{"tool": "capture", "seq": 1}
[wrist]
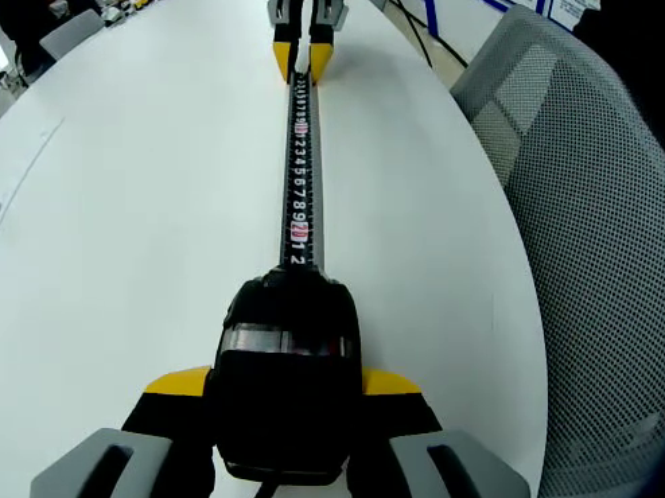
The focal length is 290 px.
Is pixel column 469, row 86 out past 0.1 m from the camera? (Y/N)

Y.

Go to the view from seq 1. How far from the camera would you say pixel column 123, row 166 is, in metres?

0.216

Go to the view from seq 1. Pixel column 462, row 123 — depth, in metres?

0.263

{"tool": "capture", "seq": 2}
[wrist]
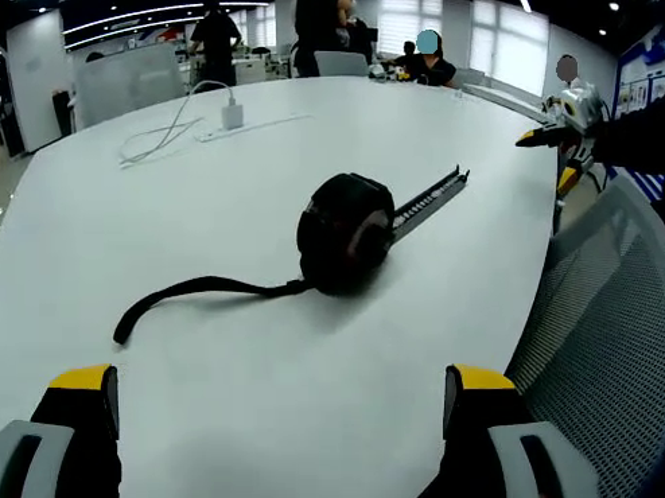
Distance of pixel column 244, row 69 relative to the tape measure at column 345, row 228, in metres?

3.773

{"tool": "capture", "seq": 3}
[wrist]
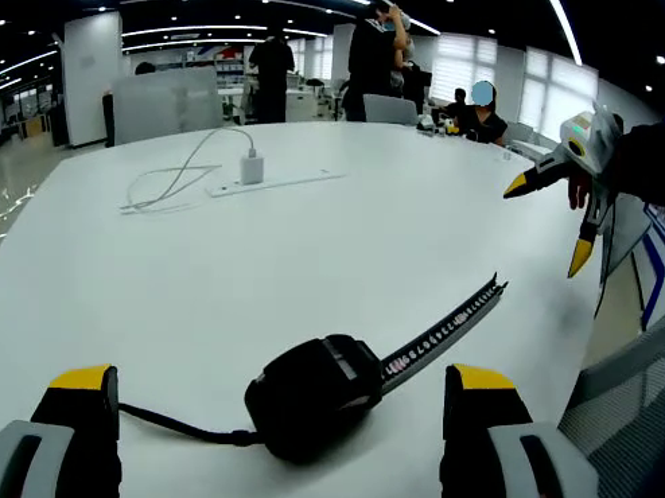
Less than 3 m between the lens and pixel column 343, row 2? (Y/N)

N.

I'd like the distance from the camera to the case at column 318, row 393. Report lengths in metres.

0.127

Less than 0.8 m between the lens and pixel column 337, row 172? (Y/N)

Y.

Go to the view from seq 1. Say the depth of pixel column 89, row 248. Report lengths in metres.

0.172

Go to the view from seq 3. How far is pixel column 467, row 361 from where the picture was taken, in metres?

0.250

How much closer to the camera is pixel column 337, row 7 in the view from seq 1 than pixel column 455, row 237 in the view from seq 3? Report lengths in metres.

0.239

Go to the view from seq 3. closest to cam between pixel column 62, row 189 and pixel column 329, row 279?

pixel column 329, row 279

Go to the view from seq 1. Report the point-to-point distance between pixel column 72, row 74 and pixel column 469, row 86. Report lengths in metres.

0.868

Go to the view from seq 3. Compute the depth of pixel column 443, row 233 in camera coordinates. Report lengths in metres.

0.461

